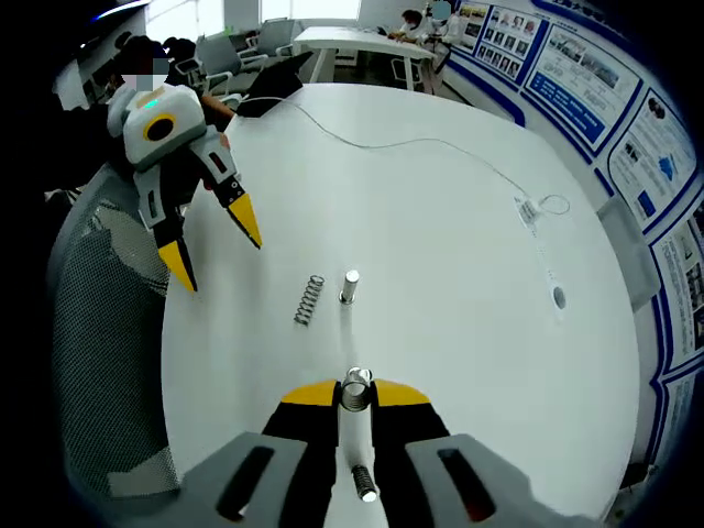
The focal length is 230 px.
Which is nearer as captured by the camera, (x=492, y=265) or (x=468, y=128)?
(x=492, y=265)

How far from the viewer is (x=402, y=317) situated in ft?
0.804

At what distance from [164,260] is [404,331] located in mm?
242

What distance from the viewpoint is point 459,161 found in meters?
0.395

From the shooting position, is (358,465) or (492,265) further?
(492,265)

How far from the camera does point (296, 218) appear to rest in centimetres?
28.4

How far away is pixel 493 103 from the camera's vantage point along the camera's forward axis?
194.2 cm

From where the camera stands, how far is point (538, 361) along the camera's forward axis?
0.779 ft

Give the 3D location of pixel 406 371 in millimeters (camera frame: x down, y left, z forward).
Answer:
(102, -51, 220)

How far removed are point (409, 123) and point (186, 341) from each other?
0.563 meters

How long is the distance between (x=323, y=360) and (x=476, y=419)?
0.189 metres

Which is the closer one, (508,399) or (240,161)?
(508,399)

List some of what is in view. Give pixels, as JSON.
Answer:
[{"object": "mesh chair", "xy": [103, 362]}]

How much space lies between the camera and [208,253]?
0.248 meters

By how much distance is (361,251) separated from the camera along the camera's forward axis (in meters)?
0.274

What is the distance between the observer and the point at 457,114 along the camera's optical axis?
51.8cm

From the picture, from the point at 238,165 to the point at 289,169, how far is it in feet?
0.311

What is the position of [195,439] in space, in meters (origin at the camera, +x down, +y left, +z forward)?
(0.179, 0.173, 0.153)
